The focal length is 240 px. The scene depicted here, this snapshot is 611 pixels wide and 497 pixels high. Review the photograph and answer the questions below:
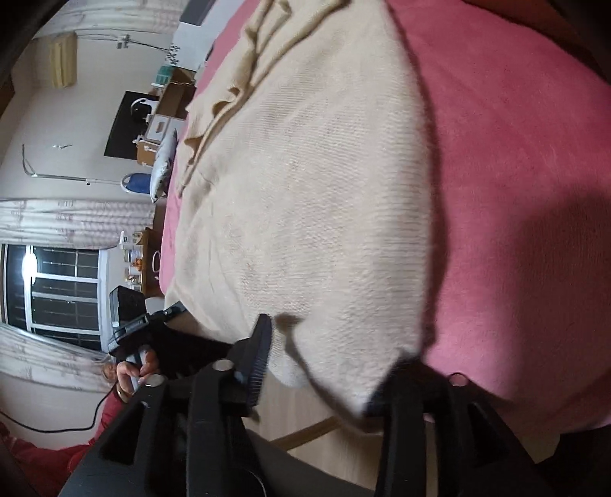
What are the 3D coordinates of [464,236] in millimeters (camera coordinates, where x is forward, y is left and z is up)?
(75, -60, 9)

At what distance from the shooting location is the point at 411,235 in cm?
8.3

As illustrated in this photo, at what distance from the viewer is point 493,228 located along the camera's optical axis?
0.065 metres

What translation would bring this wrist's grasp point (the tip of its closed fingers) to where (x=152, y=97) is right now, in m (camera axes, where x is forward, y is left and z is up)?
(1.327, 1.427, 1.550)

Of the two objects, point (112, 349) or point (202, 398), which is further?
point (112, 349)

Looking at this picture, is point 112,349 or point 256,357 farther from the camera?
point 112,349

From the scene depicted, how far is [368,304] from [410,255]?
2.5 cm

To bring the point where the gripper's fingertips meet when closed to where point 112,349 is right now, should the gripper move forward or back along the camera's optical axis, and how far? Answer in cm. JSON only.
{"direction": "forward", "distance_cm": 13.9}

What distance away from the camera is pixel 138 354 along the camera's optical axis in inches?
11.77

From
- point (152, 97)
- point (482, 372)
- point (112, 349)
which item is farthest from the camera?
point (152, 97)

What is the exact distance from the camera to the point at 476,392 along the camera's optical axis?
0.062m

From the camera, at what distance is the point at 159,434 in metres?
0.049

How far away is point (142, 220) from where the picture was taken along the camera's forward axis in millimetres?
1615

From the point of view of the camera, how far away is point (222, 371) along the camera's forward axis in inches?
3.17

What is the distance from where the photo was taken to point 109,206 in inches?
56.41

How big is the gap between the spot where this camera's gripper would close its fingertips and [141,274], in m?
1.764

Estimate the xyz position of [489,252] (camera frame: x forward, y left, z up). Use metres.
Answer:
(0.067, -0.067, 0.003)

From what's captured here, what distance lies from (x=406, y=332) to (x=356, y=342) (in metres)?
0.021

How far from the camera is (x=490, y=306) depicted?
2.56 inches

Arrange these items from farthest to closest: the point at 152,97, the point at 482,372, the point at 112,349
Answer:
the point at 152,97 → the point at 112,349 → the point at 482,372

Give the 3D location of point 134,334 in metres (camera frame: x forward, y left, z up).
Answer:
(0.288, 0.271, -0.118)

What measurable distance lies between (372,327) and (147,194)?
174.6 centimetres

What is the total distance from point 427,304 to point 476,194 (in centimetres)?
4.8

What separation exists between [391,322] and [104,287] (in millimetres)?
2339

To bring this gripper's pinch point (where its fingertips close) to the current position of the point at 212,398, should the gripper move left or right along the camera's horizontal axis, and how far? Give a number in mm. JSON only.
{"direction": "left", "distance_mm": 33}

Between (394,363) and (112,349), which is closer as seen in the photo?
(394,363)

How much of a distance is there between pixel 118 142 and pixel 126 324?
2.310 m
